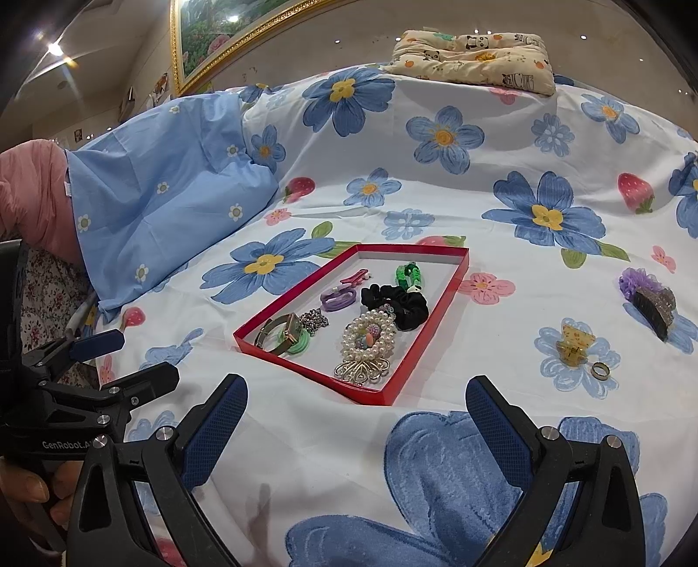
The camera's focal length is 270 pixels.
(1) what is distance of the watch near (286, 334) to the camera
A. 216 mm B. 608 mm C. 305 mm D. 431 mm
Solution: C. 305 mm
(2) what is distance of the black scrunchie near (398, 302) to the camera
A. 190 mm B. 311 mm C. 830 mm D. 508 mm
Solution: B. 311 mm
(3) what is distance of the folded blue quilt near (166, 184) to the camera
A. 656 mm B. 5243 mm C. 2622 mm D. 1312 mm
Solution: A. 656 mm
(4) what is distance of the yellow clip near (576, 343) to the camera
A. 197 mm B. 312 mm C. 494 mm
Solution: A. 197 mm
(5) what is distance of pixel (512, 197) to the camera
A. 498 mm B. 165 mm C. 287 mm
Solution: A. 498 mm
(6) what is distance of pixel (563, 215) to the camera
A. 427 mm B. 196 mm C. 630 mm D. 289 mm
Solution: A. 427 mm
